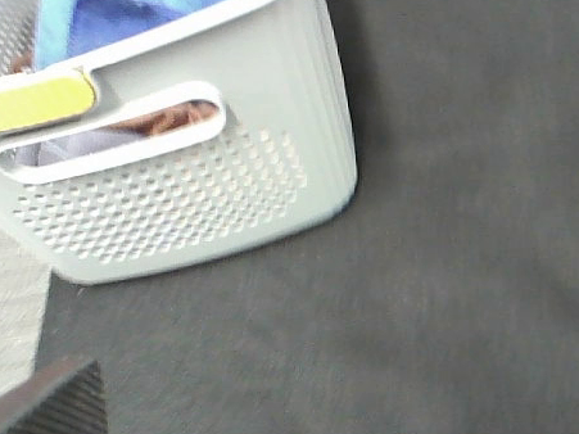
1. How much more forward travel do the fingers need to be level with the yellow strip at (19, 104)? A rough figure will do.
About 202 millimetres along the axis.
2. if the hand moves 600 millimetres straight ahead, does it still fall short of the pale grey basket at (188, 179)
no
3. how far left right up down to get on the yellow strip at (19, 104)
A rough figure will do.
Roughly 157 millimetres left and 26 millimetres up.
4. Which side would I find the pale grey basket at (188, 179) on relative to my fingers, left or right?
Should be left.
